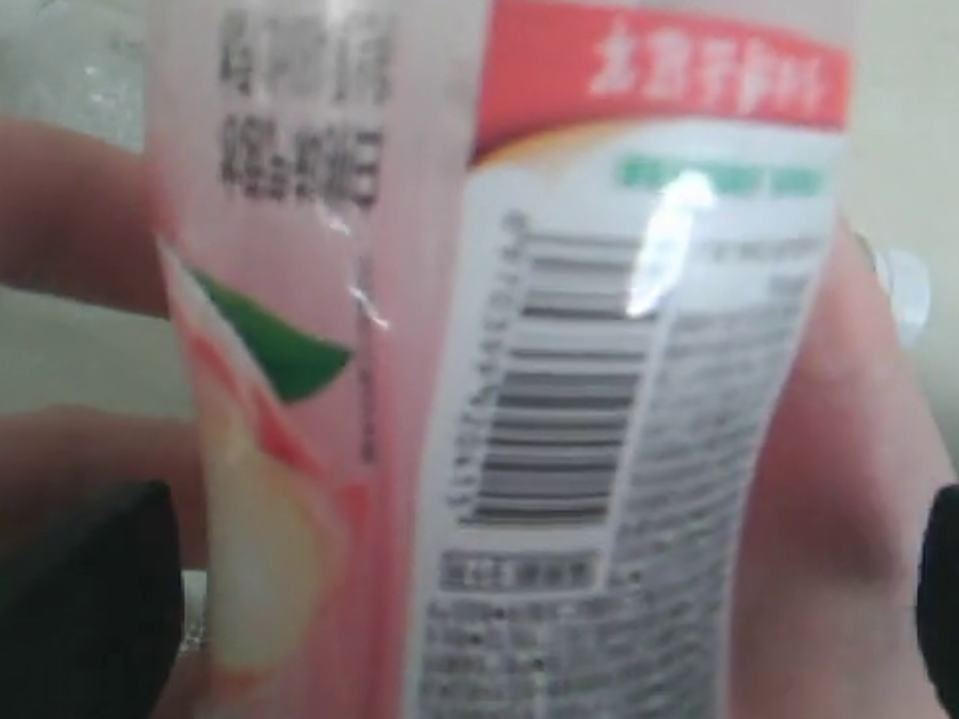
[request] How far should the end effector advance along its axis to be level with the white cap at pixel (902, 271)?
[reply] 12.7 cm
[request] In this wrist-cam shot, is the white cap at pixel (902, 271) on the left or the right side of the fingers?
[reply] Right
